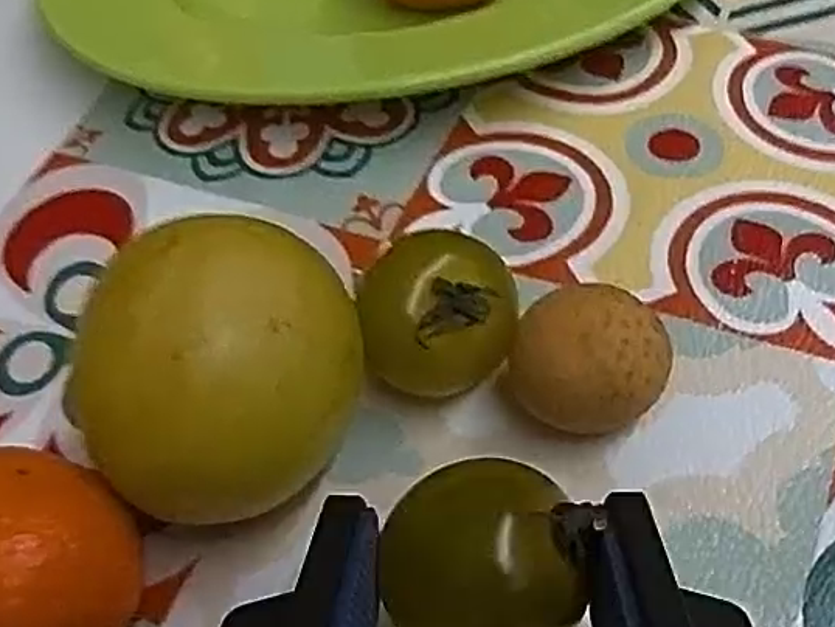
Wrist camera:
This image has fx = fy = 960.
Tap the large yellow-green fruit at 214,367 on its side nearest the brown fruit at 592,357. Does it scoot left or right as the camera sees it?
left
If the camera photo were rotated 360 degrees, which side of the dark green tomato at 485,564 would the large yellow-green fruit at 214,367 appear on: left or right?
left
